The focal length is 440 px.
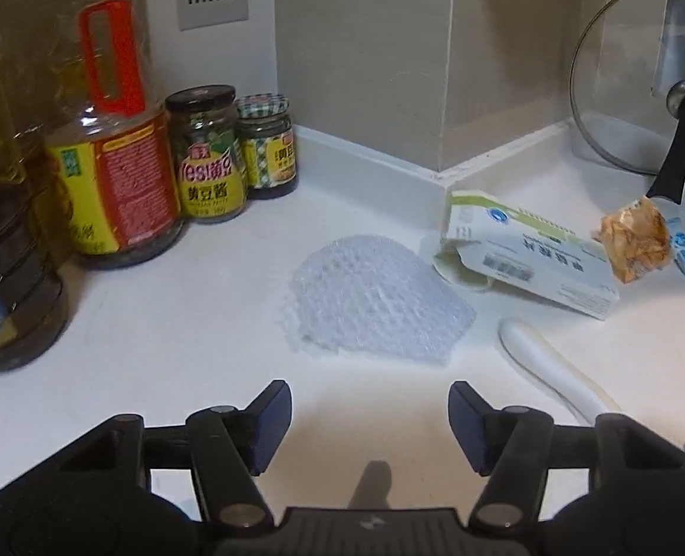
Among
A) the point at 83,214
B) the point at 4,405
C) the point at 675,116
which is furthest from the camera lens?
the point at 675,116

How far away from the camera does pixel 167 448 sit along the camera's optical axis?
0.298ft

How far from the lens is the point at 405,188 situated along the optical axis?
379 mm

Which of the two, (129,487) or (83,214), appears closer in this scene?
(129,487)

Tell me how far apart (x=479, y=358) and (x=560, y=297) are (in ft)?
0.272

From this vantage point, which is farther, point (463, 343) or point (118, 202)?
point (118, 202)

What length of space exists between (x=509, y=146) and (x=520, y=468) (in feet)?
1.384

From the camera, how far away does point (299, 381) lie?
260mm

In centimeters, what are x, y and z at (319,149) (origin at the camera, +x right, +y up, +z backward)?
(-2.4, 13.2, -44.0)

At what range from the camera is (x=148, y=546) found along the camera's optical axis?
5.0cm

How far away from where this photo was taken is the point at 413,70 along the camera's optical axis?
330 millimetres

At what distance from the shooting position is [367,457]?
216 millimetres

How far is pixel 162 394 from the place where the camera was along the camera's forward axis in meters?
0.250

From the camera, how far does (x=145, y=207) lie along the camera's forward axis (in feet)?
1.109

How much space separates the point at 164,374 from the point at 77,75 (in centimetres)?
23.2

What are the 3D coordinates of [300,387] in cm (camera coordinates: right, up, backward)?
(-2.5, -6.5, -25.5)

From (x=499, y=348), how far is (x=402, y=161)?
0.190 m

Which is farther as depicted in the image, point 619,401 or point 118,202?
point 118,202

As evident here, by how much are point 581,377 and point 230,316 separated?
0.784 ft

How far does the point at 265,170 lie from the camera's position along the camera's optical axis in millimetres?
430

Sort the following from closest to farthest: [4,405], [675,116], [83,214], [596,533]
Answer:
[596,533] < [4,405] < [83,214] < [675,116]

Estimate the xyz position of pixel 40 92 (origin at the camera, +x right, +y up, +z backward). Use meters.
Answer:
(-0.242, 0.147, -0.265)

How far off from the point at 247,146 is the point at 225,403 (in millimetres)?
263
